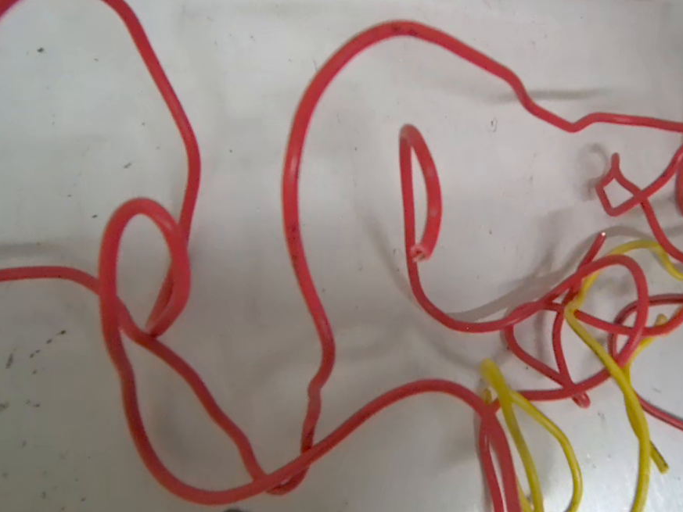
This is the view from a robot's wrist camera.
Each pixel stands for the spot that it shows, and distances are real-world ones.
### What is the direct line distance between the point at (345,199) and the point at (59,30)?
Looks like 8.7cm.

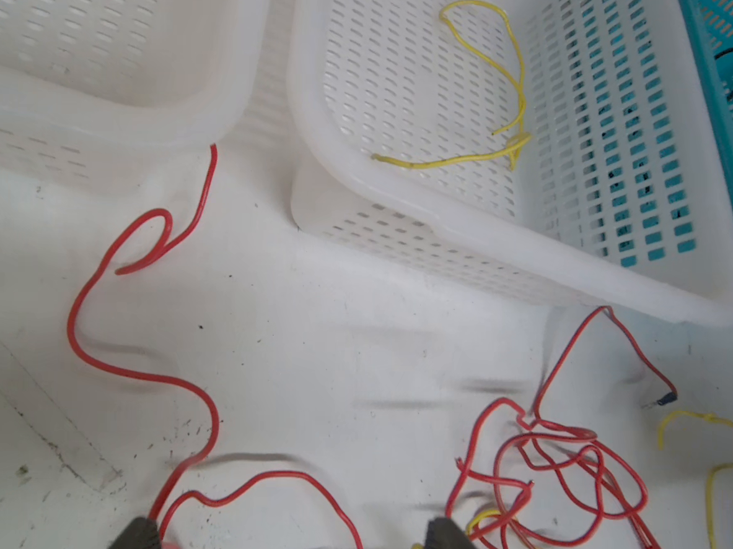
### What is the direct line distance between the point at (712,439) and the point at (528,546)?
Looks like 23.3cm.

